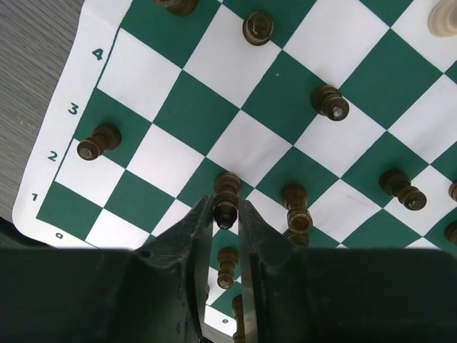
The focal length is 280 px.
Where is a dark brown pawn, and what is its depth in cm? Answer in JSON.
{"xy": [394, 181], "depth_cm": 16.0}
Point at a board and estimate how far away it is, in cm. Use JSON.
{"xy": [203, 103], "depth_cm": 15.6}
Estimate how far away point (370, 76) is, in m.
0.144
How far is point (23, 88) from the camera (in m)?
0.160
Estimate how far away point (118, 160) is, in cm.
17.5
